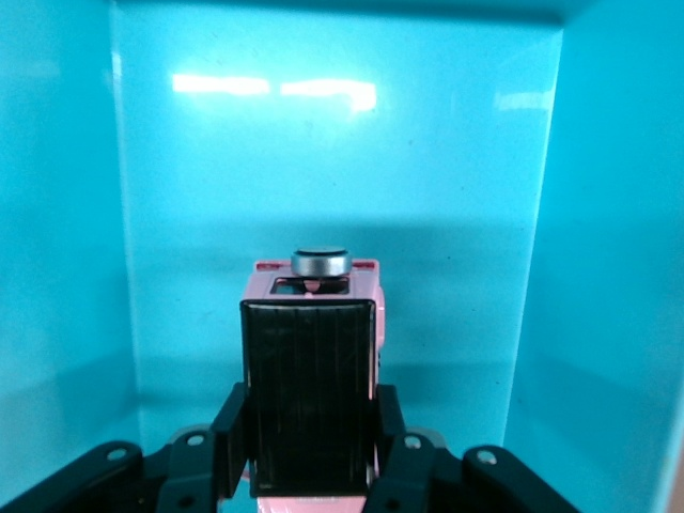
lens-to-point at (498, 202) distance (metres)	0.222
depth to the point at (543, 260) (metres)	0.217
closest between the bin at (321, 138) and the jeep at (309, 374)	jeep
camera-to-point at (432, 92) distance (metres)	0.207
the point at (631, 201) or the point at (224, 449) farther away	point at (631, 201)
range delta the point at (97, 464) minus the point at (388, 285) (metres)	-0.125
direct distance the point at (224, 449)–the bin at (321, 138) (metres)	0.148
